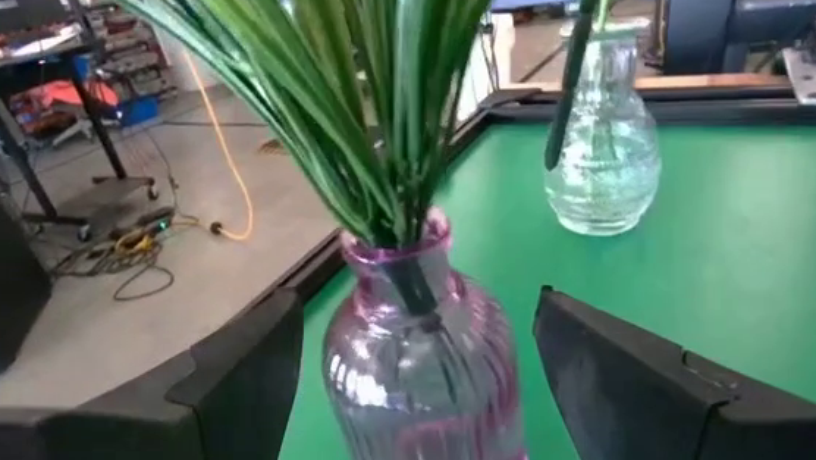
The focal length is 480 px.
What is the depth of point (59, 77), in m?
2.636
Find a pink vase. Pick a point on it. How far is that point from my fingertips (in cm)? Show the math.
Where the fingertips would meet: at (422, 309), depth: about 11.0 cm
Pink vase: at (419, 385), depth: about 12.8 cm
Forward = object depth - fingertip depth = 12.8 - 11.0 = 1.8 cm
Right of the fingertips: about 0.1 cm
Down from the fingertips: about 2.4 cm
Straight-line distance = sqrt(forward^2 + right^2 + down^2) = sqrt(1.8^2 + 0.1^2 + 2.4^2) = 3.0 cm
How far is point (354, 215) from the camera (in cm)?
11.8
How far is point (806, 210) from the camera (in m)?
0.302
